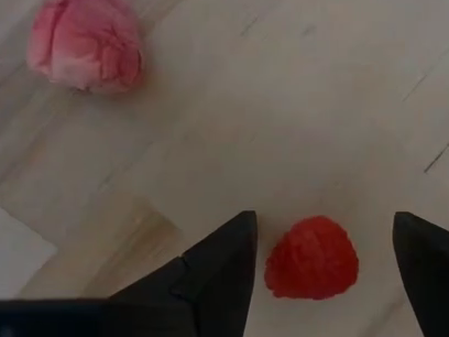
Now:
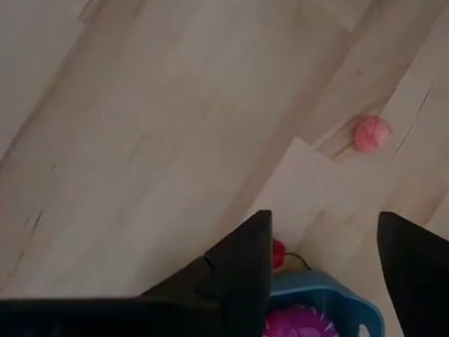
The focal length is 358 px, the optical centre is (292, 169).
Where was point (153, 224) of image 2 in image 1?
out of view
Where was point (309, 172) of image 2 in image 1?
out of view
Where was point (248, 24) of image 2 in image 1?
out of view
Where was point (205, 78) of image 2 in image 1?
out of view
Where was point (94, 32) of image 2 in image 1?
out of view
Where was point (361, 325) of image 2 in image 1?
out of view
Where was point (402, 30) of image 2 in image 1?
out of view
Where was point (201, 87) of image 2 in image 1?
out of view
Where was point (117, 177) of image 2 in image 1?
out of view
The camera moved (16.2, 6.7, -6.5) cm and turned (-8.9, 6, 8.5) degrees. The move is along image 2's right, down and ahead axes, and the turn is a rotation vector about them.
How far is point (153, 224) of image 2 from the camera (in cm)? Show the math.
In image 1: out of view, so can't triangulate
Depth by eye ~ 22.9 cm
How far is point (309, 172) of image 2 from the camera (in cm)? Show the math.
In image 1: out of view, so can't triangulate
Depth by eye ~ 25.5 cm
